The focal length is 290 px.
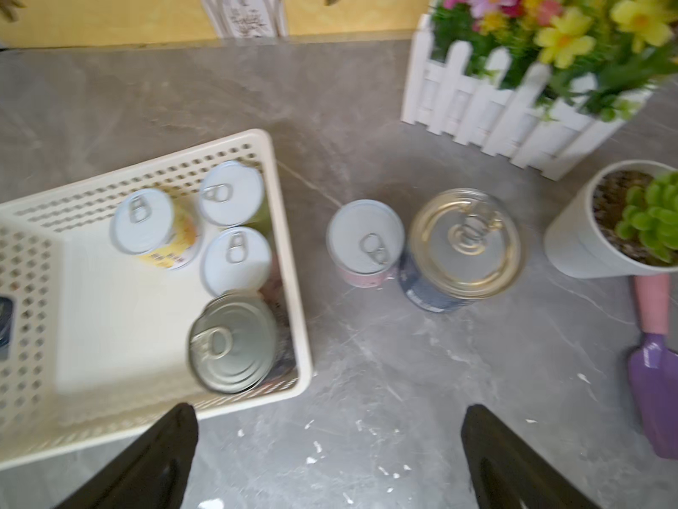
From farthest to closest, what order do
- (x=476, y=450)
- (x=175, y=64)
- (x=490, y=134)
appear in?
(x=175, y=64) → (x=490, y=134) → (x=476, y=450)

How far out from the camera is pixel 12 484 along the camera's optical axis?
299 millimetres

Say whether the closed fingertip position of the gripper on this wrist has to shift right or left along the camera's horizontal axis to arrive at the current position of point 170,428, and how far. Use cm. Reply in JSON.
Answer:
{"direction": "left", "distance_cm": 4.4}

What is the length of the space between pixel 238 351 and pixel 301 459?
15.0cm

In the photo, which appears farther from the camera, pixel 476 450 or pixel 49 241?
pixel 49 241

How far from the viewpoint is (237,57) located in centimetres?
45.9

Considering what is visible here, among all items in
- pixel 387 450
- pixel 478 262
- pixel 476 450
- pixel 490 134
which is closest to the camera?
pixel 476 450

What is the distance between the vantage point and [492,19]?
243 mm

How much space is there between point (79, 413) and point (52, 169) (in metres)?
0.343

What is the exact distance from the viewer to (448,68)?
0.302 meters

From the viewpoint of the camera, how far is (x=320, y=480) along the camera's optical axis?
0.947ft

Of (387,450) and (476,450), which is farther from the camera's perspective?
(387,450)

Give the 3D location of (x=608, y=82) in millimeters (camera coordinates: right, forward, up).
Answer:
(202, 229, 121)

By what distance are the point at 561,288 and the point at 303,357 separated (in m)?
0.288

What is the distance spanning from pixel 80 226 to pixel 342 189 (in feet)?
1.171

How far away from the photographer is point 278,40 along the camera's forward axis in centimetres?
46.7

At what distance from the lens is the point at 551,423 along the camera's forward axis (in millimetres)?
294

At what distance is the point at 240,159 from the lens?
331mm

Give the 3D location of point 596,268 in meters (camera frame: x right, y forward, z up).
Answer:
(0.236, 0.279, -0.012)

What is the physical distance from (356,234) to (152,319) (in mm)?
272

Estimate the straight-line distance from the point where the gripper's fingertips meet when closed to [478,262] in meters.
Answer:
0.185

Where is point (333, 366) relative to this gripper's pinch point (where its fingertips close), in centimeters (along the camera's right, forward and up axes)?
(-0.1, 22.2, -6.5)

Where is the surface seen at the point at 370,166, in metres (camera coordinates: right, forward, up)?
(0.041, 0.384, 0.109)

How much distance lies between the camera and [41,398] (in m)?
0.307

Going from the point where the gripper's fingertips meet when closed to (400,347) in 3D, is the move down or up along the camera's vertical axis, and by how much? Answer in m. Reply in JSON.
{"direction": "down", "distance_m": 0.044}

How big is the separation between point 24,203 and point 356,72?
45.6 centimetres

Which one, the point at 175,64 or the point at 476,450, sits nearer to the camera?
the point at 476,450
